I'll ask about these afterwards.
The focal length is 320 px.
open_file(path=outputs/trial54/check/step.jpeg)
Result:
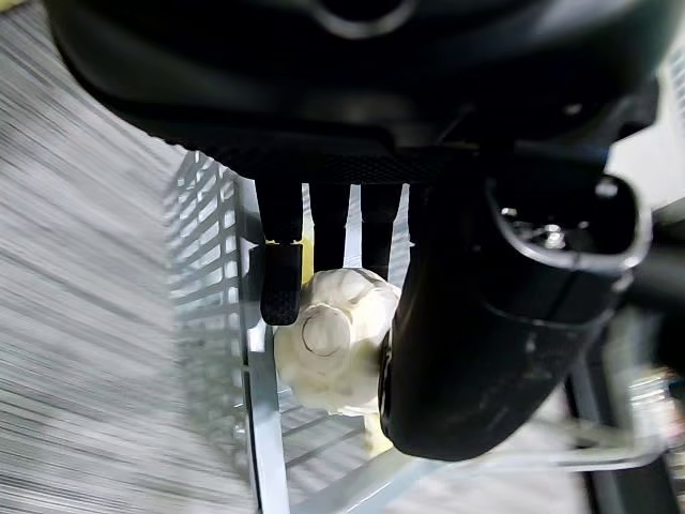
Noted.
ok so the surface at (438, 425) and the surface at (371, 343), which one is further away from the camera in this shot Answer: the surface at (371, 343)
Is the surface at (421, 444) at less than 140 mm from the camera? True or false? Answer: true
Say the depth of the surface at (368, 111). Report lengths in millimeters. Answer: 49 mm
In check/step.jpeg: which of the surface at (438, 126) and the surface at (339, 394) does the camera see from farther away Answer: the surface at (339, 394)
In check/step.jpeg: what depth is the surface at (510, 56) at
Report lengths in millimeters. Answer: 41 mm
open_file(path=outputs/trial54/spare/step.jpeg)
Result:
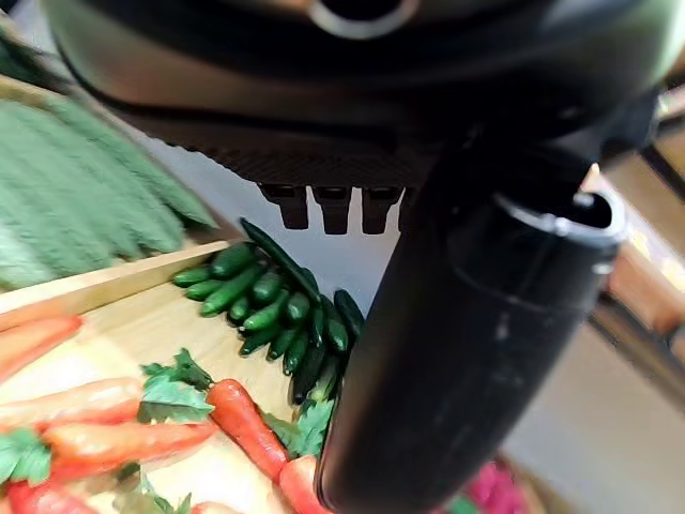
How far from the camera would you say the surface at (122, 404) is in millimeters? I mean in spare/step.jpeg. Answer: 261 mm
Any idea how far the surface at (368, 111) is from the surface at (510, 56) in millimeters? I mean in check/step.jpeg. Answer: 19 mm
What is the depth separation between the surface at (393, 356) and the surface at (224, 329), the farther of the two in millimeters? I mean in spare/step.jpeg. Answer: 425 mm
